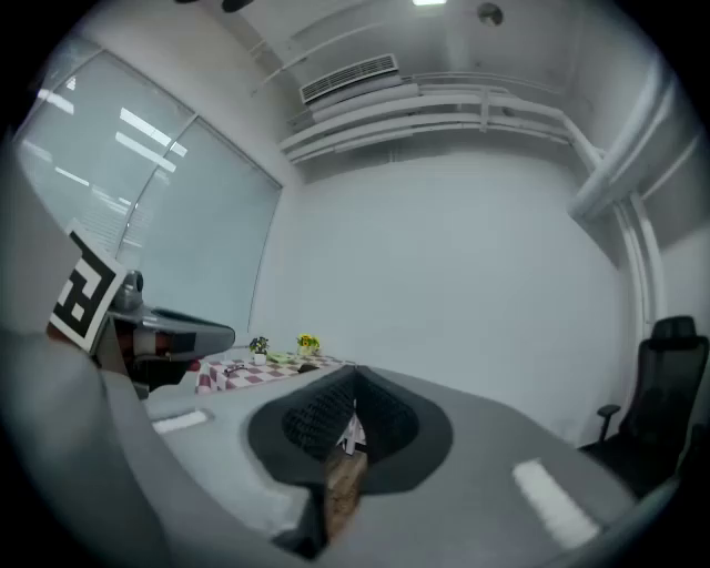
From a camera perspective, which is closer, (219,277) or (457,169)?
(219,277)

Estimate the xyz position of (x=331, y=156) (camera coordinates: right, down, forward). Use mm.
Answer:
(-330, -1630, 1844)

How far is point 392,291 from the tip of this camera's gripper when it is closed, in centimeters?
111.3

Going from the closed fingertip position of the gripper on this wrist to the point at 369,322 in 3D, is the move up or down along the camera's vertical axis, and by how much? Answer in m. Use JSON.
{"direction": "down", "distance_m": 0.227}

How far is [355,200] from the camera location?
1.507 meters

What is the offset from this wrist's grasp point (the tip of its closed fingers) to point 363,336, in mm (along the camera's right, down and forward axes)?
(54, 333, 1082)

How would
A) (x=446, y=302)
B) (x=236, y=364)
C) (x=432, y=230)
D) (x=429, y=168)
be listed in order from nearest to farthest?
(x=236, y=364) → (x=446, y=302) → (x=432, y=230) → (x=429, y=168)

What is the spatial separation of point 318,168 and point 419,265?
1.781 m

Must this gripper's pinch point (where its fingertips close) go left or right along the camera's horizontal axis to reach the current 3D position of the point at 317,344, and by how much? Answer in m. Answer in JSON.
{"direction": "left", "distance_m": 0.295}

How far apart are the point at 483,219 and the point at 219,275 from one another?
6.694 ft

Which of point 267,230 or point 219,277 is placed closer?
point 219,277

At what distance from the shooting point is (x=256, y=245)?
1360 millimetres

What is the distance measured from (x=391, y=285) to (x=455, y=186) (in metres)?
1.013

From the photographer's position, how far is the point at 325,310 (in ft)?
4.432

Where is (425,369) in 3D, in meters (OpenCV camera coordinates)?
(0.449, 0.565, 0.983)

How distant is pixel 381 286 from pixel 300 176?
5.441ft

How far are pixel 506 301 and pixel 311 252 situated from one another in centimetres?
161.9

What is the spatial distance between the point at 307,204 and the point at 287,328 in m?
1.339

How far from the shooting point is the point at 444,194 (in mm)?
1201

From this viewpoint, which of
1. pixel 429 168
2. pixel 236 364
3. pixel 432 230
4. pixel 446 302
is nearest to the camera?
pixel 236 364

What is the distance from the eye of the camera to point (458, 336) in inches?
37.75

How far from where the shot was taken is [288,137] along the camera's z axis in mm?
1478

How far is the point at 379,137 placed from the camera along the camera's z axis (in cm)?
125.3

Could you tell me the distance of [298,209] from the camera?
1.776 meters

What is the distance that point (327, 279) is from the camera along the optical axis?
1.412 m

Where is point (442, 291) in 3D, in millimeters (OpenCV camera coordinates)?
(576, 51, 1062)

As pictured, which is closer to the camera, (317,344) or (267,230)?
(317,344)
